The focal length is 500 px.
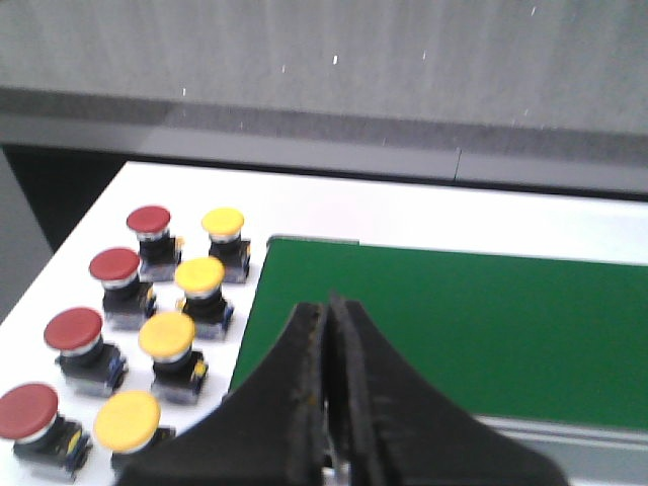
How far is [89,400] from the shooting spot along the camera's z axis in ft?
1.282

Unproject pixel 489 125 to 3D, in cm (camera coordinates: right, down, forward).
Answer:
(18.0, -10.5, 54.5)

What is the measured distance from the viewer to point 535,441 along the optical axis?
1.038 ft

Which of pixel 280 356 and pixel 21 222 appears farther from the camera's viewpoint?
pixel 21 222

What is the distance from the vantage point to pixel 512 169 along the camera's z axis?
58.7 centimetres

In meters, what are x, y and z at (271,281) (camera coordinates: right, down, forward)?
(-0.042, 0.049, 0.394)

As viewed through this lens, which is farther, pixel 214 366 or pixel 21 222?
pixel 21 222

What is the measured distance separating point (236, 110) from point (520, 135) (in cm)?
32.1

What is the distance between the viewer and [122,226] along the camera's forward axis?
0.546 m

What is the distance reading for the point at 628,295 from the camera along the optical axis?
38.6 centimetres

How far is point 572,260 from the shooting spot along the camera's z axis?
0.415m

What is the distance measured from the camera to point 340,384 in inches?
4.04

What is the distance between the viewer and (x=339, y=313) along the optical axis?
0.119 metres

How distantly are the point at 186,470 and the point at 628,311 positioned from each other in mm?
404

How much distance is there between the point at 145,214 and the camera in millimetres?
445

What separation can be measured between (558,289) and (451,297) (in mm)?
85

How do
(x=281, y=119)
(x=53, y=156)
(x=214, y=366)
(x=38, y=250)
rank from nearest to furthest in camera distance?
(x=214, y=366), (x=281, y=119), (x=53, y=156), (x=38, y=250)

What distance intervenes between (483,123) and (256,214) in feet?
0.888

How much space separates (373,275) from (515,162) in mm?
279

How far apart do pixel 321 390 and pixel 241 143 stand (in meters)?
0.545

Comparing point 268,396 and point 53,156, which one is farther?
point 53,156

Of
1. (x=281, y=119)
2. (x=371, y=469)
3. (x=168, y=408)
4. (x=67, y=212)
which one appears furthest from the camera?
(x=67, y=212)

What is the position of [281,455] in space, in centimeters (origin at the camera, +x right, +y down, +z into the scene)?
(-0.5, 2.6, 5.6)
